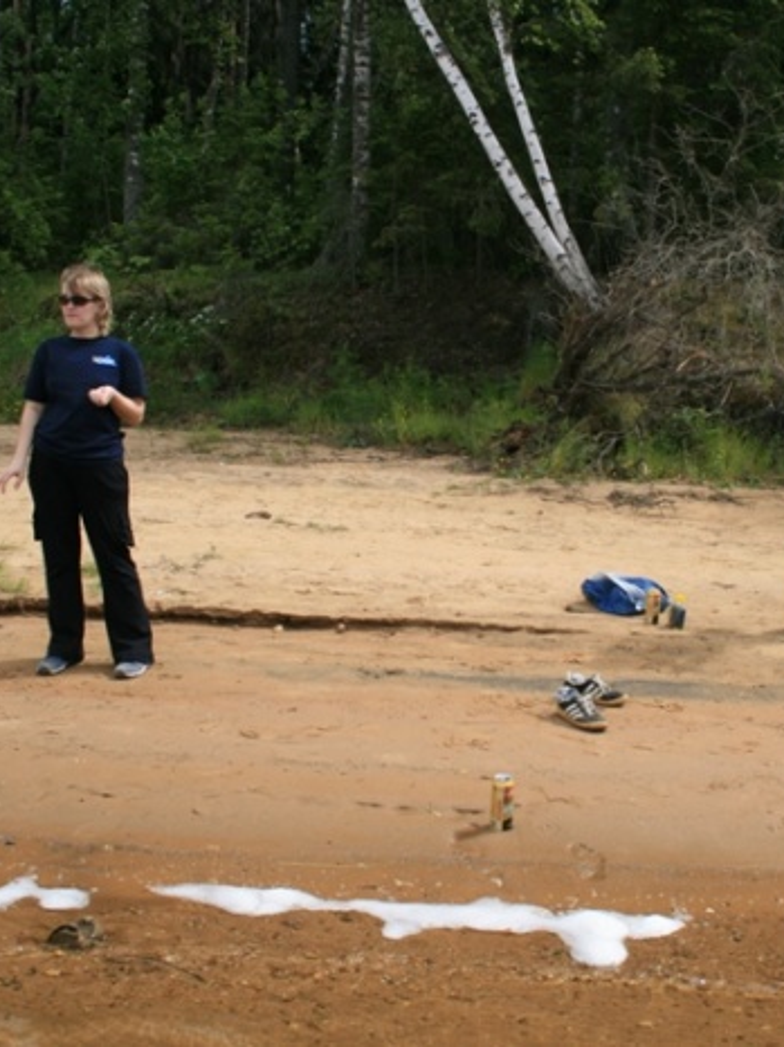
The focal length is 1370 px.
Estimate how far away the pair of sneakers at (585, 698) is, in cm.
577.7
